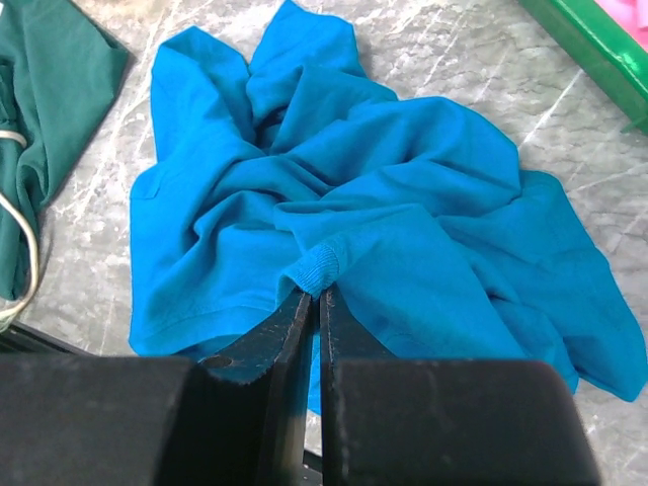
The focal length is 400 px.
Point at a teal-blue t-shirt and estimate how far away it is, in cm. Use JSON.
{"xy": [425, 213], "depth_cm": 18.6}
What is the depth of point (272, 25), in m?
0.276
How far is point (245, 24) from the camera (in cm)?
30.1
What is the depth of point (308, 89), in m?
0.226
